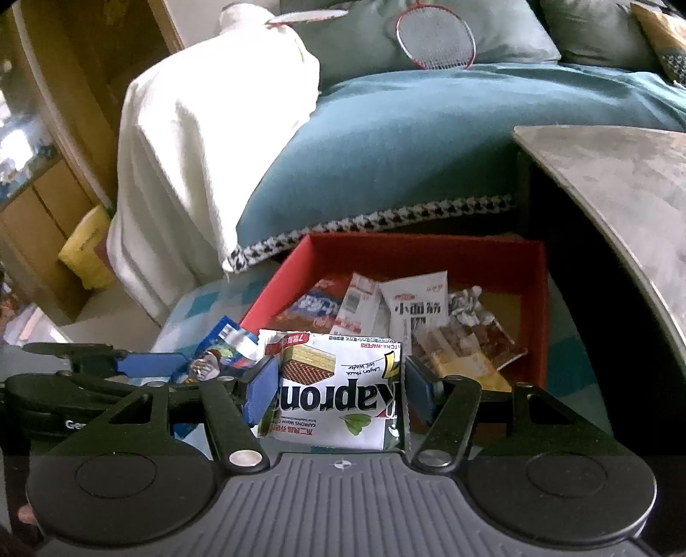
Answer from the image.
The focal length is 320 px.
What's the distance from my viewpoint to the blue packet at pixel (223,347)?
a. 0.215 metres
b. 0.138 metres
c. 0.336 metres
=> a
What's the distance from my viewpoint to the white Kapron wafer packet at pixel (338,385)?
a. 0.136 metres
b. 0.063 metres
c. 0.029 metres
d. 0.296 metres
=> a
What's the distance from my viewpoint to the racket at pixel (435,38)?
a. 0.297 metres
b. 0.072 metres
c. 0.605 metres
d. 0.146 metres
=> c
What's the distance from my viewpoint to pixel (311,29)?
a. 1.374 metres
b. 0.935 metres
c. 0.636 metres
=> c
